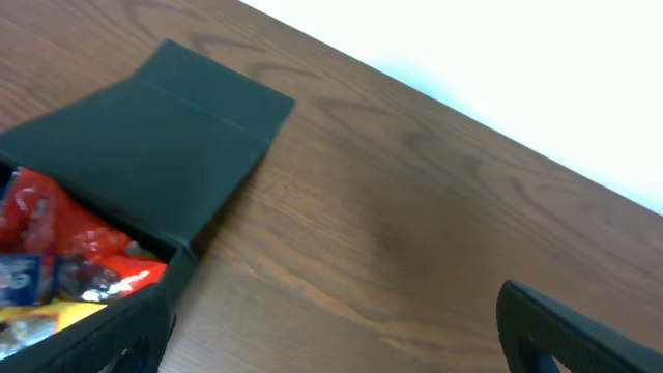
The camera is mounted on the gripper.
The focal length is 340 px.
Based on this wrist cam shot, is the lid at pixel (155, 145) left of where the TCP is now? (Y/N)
Y.
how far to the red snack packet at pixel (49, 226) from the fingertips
About 30 centimeters.
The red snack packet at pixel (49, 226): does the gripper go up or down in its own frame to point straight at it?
Down.
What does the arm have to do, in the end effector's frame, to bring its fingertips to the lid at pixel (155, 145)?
Left: 18 centimeters; down: 4 centimeters; forward: 27 centimeters.
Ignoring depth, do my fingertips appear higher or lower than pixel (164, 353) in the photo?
Higher.
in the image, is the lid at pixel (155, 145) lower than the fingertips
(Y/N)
N.
